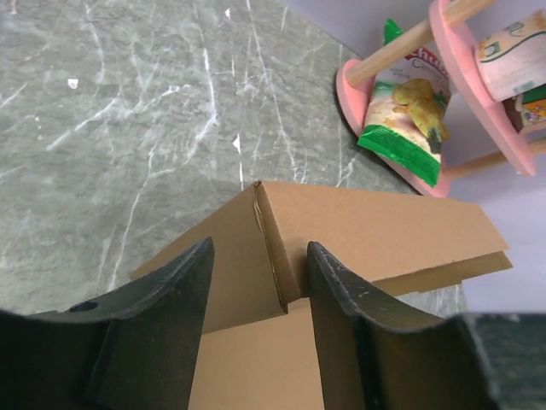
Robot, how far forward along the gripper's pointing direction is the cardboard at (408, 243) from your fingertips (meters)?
Still 0.043 m.
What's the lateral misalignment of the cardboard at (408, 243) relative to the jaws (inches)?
Close to 3.8 in right.
